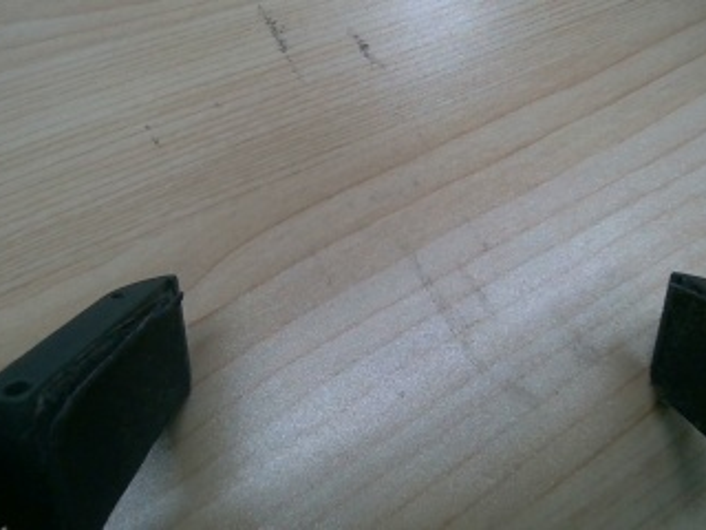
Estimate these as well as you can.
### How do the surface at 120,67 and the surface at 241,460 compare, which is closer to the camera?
surface at 241,460

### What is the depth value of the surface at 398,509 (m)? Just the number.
0.086

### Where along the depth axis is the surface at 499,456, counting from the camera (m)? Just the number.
0.089

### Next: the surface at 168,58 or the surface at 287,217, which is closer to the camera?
surface at 287,217

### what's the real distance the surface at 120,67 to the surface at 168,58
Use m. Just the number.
0.014

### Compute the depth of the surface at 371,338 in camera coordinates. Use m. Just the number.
0.101

